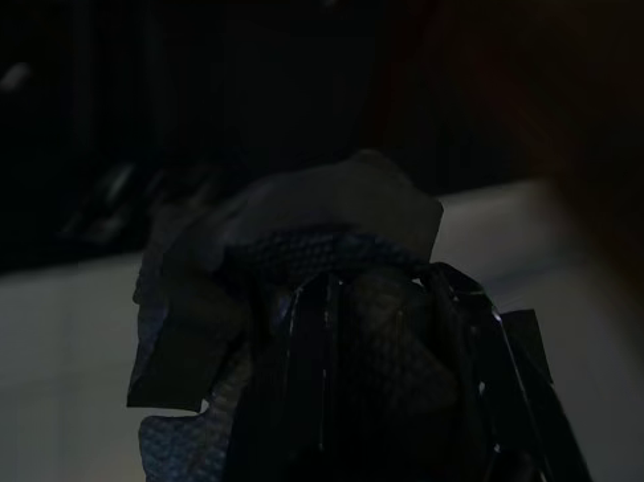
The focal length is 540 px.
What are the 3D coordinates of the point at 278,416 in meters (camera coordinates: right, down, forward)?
(-0.006, 0.023, 0.074)

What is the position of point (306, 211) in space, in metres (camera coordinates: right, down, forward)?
(-0.003, -0.006, 0.109)

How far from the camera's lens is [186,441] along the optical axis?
114 mm

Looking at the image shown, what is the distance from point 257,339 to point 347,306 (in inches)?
0.96

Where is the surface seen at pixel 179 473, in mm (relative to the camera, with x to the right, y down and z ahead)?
(-29, 47, 113)

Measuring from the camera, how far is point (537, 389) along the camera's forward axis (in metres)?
0.07

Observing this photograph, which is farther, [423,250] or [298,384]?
[423,250]

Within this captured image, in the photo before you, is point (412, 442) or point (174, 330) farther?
point (174, 330)

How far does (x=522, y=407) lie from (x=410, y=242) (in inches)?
1.98

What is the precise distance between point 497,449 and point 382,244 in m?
0.05

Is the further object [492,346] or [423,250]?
[423,250]

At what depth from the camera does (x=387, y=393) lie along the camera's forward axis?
85 mm

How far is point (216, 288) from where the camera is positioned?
119 millimetres

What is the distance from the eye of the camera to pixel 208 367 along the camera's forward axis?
4.83 inches

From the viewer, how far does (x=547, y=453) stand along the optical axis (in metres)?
0.07

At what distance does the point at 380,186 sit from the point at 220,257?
0.120 feet

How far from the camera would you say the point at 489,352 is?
81 mm

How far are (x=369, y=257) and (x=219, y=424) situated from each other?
0.146ft

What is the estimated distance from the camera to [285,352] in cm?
8.6

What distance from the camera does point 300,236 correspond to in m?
0.11
